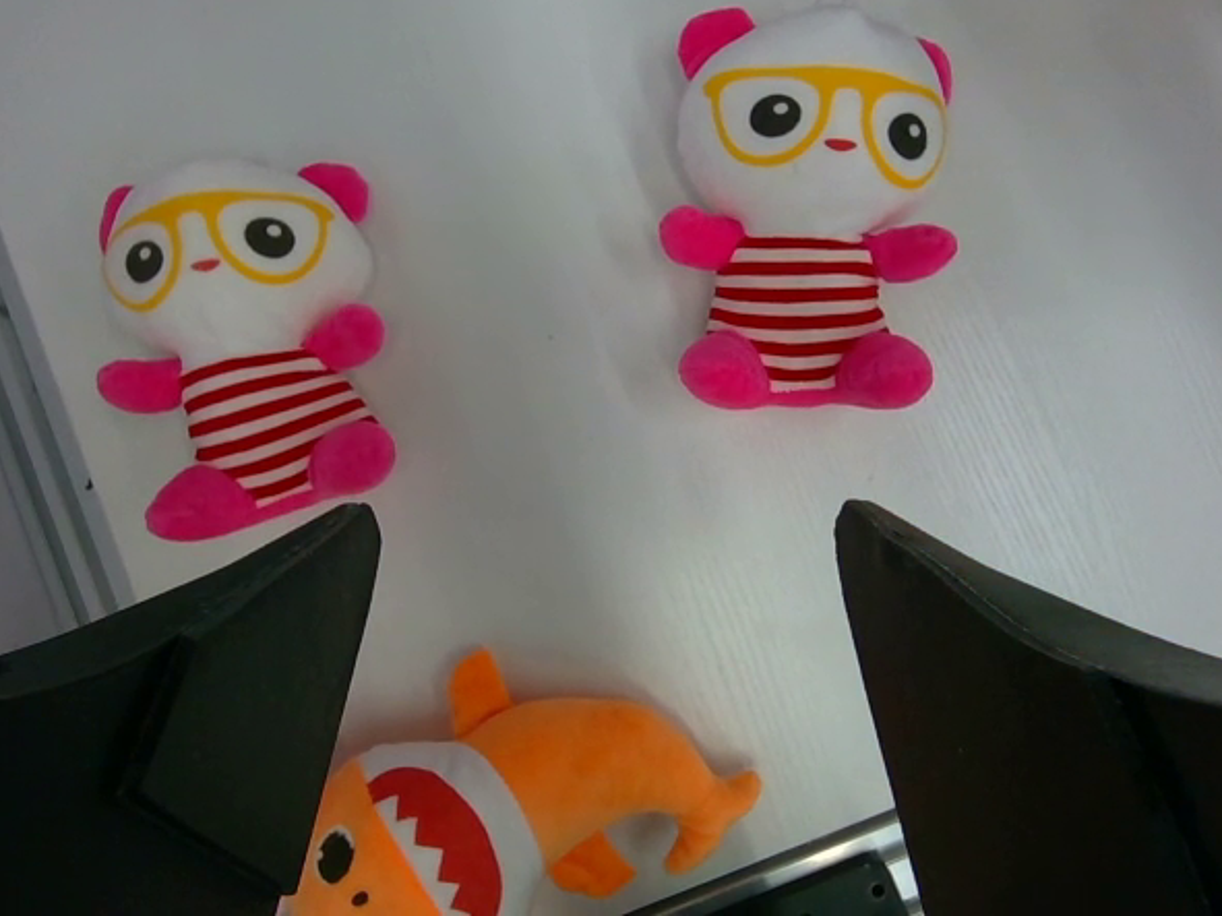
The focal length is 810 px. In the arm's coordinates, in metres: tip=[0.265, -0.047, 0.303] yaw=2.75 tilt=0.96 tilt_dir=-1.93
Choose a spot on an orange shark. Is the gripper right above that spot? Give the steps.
Orange shark: pixel (451, 828)
Spot straight below the gripper: (632, 505)
Error right in the picture ≈ -0.078 m
Error up in the picture ≈ -0.139 m
Picture right, in the arm's axes = (cos(yaw), sin(yaw)) = (cos(2.75), sin(2.75)) = (-0.924, 0.382)
Picture up, in the arm's axes = (-sin(yaw), cos(yaw)) = (-0.382, -0.924)
Move = error right × picture right + error up × picture up = -0.078 × (-0.924, 0.382) + (-0.139) × (-0.382, -0.924) = (0.125, 0.099) m
Target = tip + move = (0.265, -0.047) + (0.125, 0.099) = (0.390, 0.052) m
Distance to move = √(0.125² + 0.099²) = 0.159 m
Lined up (within 0.02 m)? 0.159 ≥ 0.02, so no
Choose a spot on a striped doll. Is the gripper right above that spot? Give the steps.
Striped doll: pixel (809, 110)
Spot straight below the gripper: (632, 505)
Error right in the picture ≈ 0.081 m
Error up in the picture ≈ 0.178 m
Picture right, in the arm's axes = (cos(yaw), sin(yaw)) = (cos(2.75), sin(2.75)) = (-0.924, 0.382)
Picture up, in the arm's axes = (-sin(yaw), cos(yaw)) = (-0.382, -0.924)
Move = error right × picture right + error up × picture up = 0.081 × (-0.924, 0.382) + 0.178 × (-0.382, -0.924) = (-0.143, -0.134) m
Target = tip + move = (0.265, -0.047) + (-0.143, -0.134) = (0.122, -0.181) m
Distance to move = √((-0.143)² + (-0.134)²) = 0.196 m
Lined up (within 0.02 m)? 0.196 ≥ 0.02, so no
